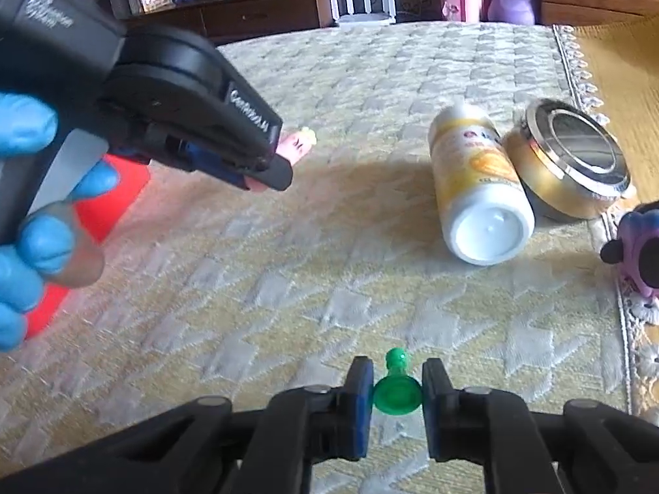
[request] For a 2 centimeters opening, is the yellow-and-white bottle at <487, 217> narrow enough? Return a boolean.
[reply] false
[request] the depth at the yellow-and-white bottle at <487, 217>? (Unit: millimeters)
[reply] 223
